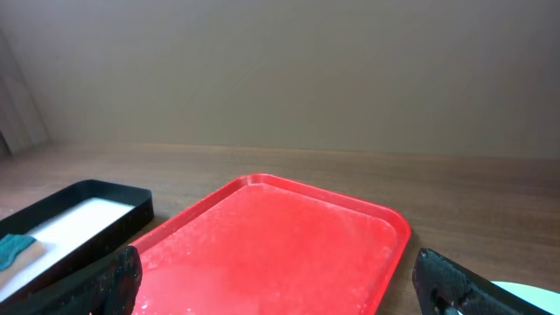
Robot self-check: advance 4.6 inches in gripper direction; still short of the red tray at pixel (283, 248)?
yep
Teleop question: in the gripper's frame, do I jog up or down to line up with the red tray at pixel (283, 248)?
down
